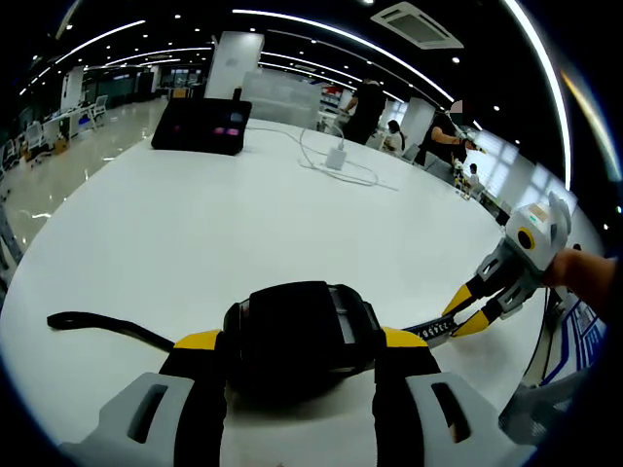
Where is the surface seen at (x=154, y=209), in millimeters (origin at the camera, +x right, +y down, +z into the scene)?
(-200, -36, 217)

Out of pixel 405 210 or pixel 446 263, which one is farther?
pixel 405 210

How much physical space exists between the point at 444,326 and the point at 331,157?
449 millimetres

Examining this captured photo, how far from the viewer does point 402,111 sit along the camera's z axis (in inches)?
200.53

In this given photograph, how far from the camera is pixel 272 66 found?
457.7 cm

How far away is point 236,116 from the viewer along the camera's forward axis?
15.83 inches

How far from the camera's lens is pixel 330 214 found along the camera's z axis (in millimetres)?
327

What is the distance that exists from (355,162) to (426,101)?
6275 mm

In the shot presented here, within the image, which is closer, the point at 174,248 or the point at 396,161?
the point at 174,248

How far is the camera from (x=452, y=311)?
0.642ft

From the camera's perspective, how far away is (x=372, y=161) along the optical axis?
0.804 meters

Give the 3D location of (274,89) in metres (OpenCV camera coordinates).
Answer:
(-0.169, -0.783, 0.881)

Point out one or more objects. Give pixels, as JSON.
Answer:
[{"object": "black strap", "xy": [97, 323]}]

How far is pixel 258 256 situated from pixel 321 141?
2.408 ft

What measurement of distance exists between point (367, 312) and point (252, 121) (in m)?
0.980

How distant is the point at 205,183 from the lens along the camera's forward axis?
11.74 inches

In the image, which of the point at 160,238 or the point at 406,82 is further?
the point at 406,82

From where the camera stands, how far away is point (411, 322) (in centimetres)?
19.6
